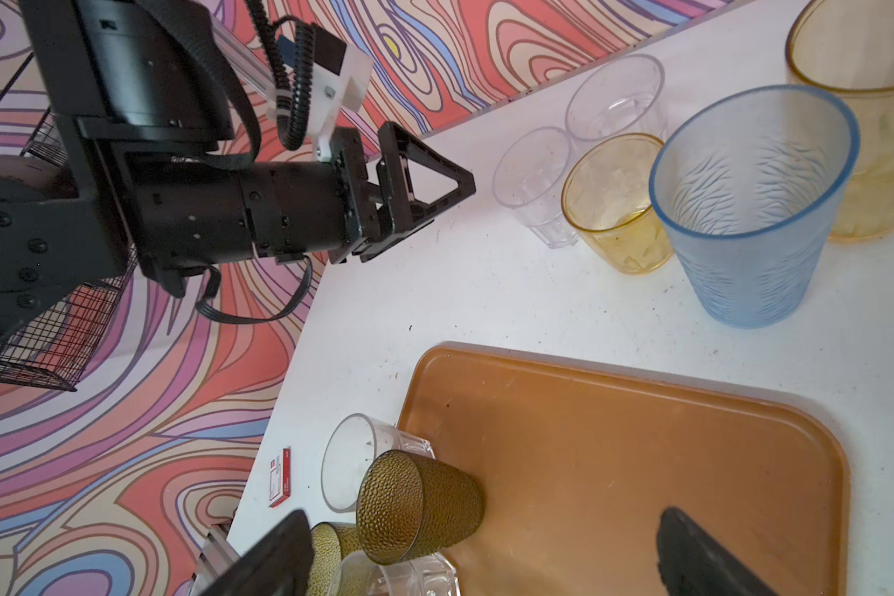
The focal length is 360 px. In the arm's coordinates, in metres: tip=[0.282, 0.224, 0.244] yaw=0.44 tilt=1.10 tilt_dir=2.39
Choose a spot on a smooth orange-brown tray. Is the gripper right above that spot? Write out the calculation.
Smooth orange-brown tray: pixel (587, 450)
Spot straight below the gripper: (659, 531)
Error right in the image ≈ -0.044 m
Error up in the image ≈ 0.057 m
Image right, in the arm's axes = (cos(yaw), sin(yaw)) = (cos(0.44), sin(0.44)) = (0.905, 0.426)
Image up, in the arm's axes = (-sin(yaw), cos(yaw)) = (-0.426, 0.905)
Move = error right × image right + error up × image up = -0.044 × (0.905, 0.426) + 0.057 × (-0.426, 0.905) = (-0.064, 0.033) m
Target = tip + move = (0.282, 0.224) + (-0.064, 0.033) = (0.218, 0.257) m
Length of the move = √((-0.064)² + 0.033²) = 0.072 m
Lined up (within 0.02 m)? 0.072 ≥ 0.02, so no
